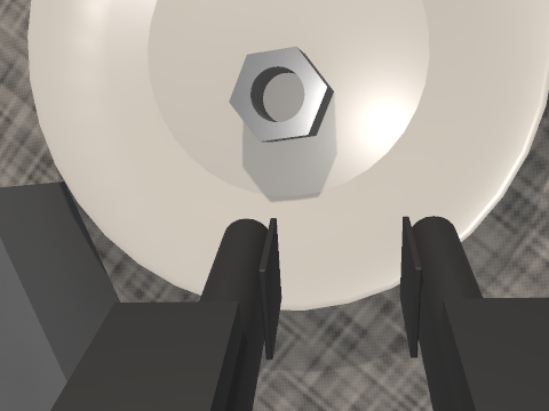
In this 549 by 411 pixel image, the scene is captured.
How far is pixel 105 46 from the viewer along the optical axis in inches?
11.02

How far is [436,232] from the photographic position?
0.129 meters

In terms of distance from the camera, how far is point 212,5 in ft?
0.889

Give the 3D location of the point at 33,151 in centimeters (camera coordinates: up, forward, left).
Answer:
(2.8, 30.7, 12.3)

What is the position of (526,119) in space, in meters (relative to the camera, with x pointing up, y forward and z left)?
(0.036, 0.224, -0.104)

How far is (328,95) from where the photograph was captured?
9.92 inches

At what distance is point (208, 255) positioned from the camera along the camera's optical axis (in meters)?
0.270

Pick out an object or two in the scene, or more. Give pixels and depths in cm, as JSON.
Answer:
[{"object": "block", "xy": [9, 300], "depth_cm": 24.9}, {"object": "plate", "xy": [371, 22], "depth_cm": 25.3}, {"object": "nut", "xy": [256, 85], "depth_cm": 25.5}]

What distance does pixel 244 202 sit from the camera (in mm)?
275

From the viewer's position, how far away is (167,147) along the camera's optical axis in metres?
0.282

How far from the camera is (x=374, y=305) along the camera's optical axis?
0.270 m
